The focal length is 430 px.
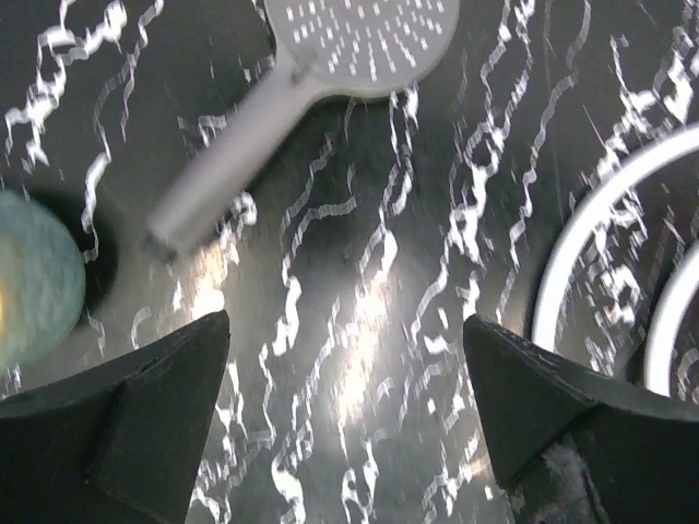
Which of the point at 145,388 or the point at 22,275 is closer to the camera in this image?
the point at 145,388

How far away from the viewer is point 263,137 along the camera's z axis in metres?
0.27

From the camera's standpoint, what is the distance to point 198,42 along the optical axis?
0.875ft

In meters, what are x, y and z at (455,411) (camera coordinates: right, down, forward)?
(0.079, 0.110, 0.322)

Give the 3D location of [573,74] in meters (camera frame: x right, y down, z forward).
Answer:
(0.156, -0.134, 0.295)

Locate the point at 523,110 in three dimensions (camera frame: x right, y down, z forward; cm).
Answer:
(12.0, -10.8, 29.5)

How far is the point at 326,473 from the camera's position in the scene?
12.51 inches

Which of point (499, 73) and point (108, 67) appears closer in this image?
point (108, 67)

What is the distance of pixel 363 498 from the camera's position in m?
0.32

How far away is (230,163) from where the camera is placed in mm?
264

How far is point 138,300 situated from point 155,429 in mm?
216

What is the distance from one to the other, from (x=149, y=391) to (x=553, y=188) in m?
0.30

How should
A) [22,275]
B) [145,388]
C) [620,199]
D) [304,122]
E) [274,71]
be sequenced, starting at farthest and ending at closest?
1. [620,199]
2. [304,122]
3. [274,71]
4. [22,275]
5. [145,388]

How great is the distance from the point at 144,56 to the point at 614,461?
1.011ft

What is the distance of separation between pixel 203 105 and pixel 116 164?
0.07 m

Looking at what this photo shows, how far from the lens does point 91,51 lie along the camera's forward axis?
26.1cm

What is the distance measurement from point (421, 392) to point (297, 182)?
17.6cm

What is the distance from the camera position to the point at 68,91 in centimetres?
26.3

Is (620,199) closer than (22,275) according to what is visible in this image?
No

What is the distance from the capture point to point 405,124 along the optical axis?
11.32 inches

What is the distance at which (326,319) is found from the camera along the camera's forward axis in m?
0.30

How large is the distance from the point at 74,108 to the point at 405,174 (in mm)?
216

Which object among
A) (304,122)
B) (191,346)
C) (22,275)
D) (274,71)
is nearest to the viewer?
(191,346)
